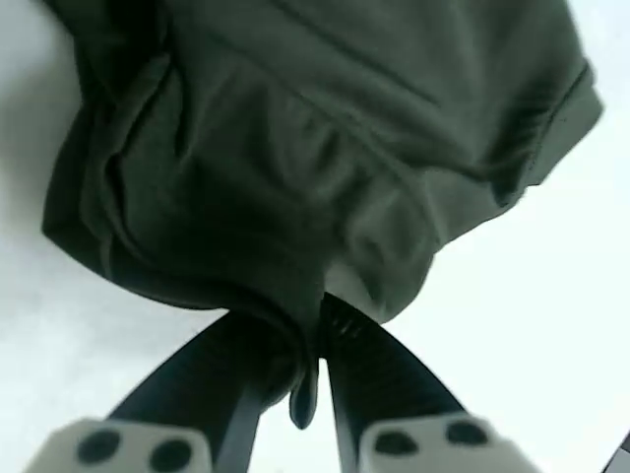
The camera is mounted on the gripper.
(1) Estimate how far from the lens the surface at <484, 381> is.
Solution: 25.3 centimeters.
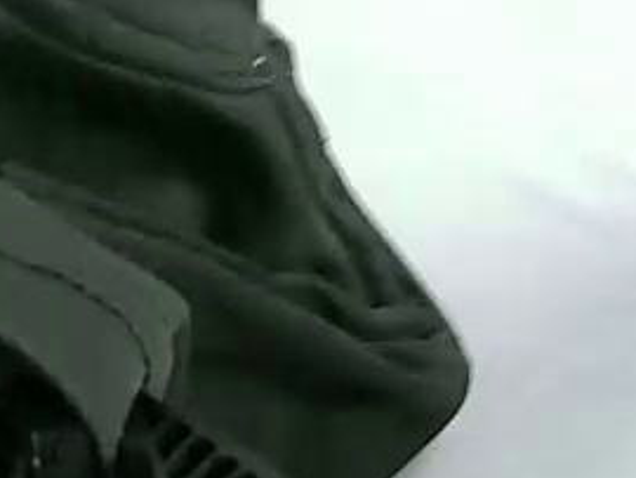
(2) Estimate how far from the lens the surface at <408, 243> is.
Solution: 23.0 centimeters.
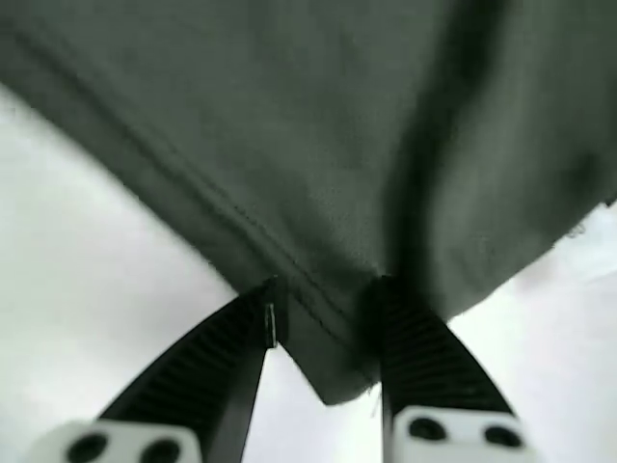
(3) Estimate how far from the lens the surface at <253, 435> is.
Solution: 16.3 centimeters.
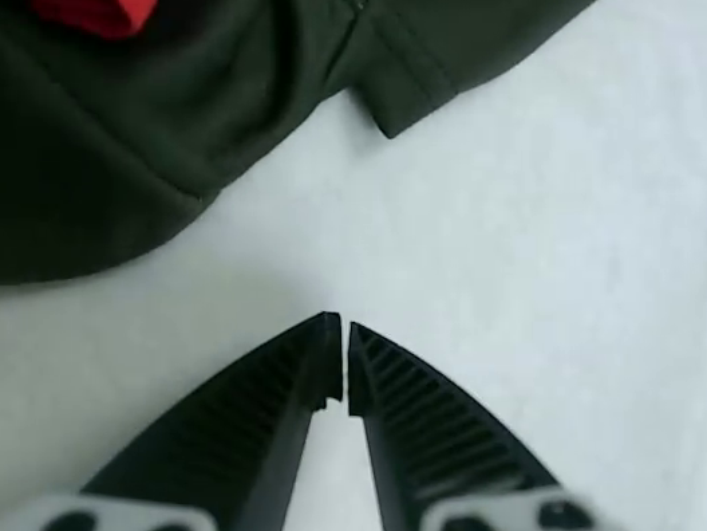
(4) Estimate how far from the lens the surface at <247, 467> is.
Solution: 8.8 centimeters.
